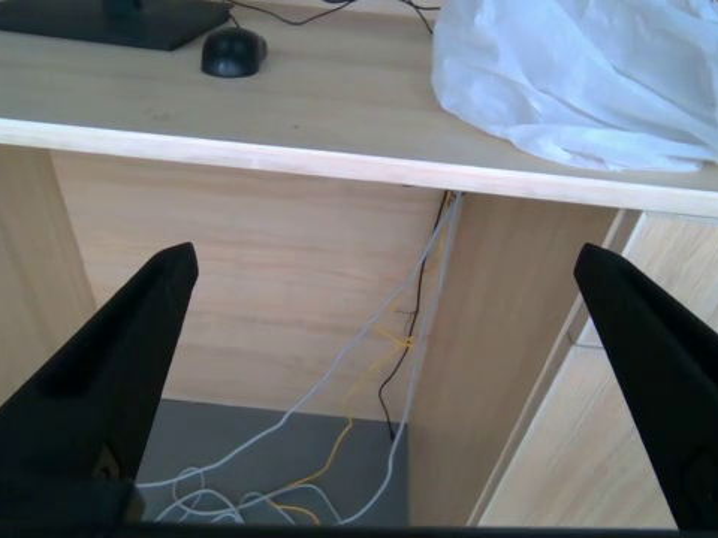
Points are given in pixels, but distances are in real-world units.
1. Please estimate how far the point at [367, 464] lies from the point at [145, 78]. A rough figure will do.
Somewhere around 93 centimeters.
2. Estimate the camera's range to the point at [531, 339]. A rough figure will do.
Roughly 48 centimeters from the viewpoint.
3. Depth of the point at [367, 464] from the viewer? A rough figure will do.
Looks like 108 centimeters.
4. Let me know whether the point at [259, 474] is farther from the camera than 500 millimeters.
Yes
